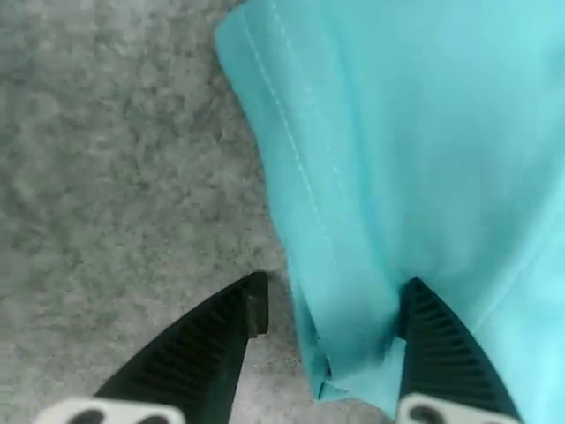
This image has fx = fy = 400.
* **the spot at 56,280 or the spot at 102,78 farther away:** the spot at 56,280
* **proximity winner the spot at 84,372 vs the spot at 442,105:** the spot at 442,105
* **more remote of the spot at 487,181 and the spot at 191,359:** the spot at 487,181
* **depth at the spot at 109,63:** 94 millimetres
* **distance between the spot at 109,63 and the spot at 84,372:** 106 millimetres
